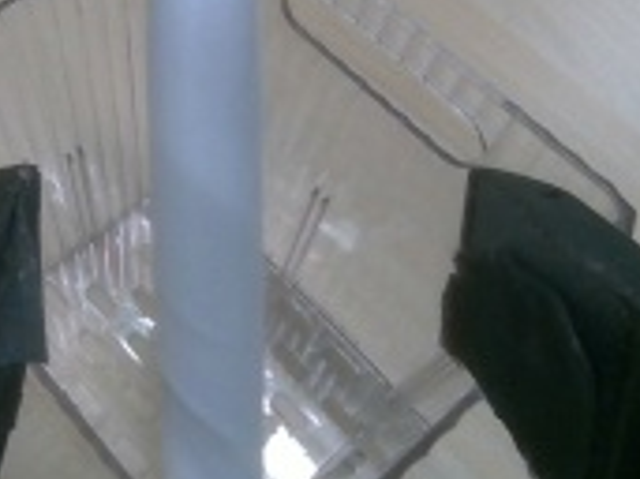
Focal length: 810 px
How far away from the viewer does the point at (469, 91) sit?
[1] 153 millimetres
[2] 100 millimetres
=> 1
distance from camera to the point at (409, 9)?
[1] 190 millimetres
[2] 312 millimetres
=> 2
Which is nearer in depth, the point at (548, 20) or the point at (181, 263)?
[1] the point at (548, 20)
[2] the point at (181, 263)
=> 2
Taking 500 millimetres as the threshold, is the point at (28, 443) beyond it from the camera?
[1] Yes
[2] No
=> 2
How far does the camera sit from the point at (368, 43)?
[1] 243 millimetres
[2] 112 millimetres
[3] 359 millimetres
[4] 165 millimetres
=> 4
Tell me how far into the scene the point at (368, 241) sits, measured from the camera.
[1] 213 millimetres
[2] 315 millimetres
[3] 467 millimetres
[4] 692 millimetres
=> 1
